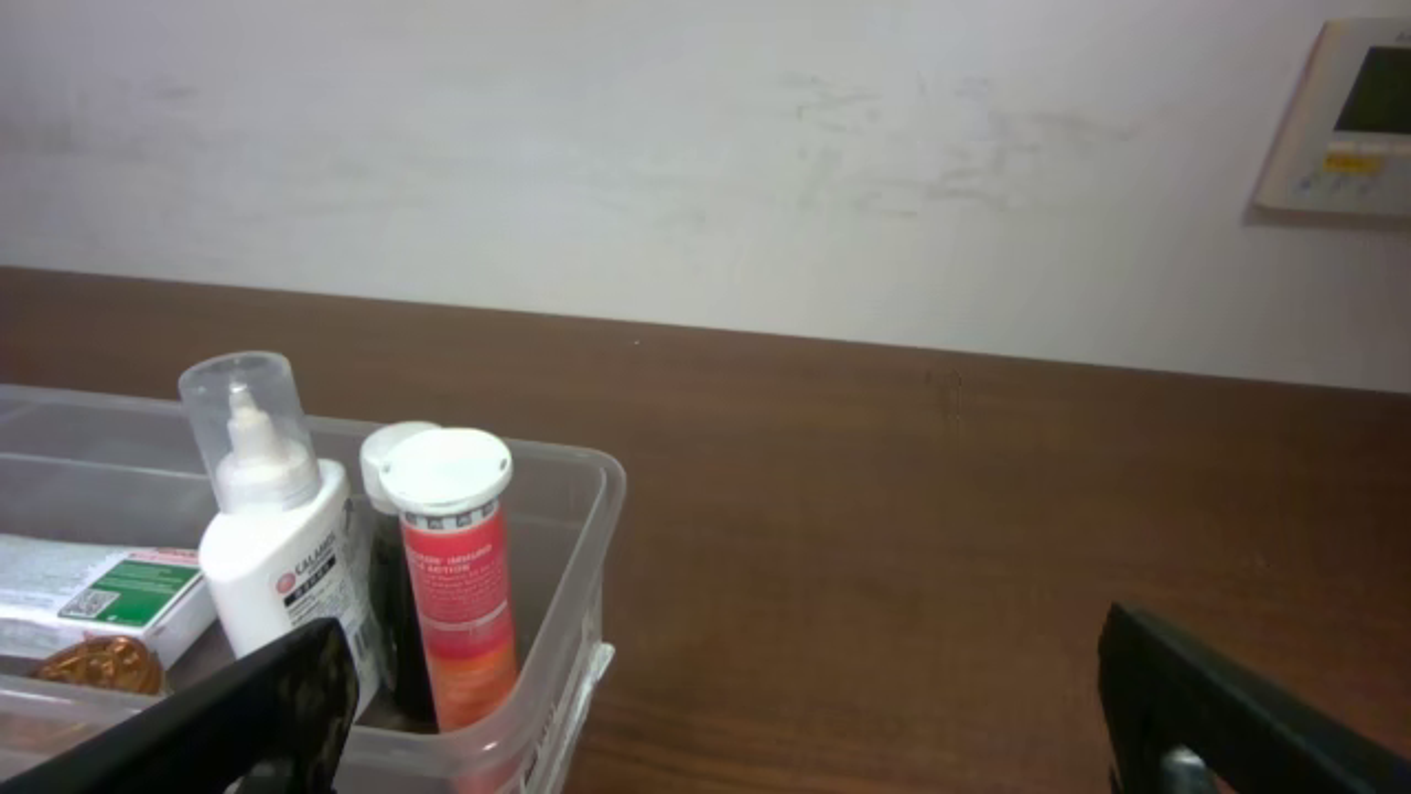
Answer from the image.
Question: Estimate the white cap at (448, 470)'s real width, not how big it looks in the image. [mm] Leave out the unit.
Answer: 33

Question: how far is it the white bottle at (276, 554) to the white cap at (448, 470)
[mm] Leave out the unit.
Answer: 82

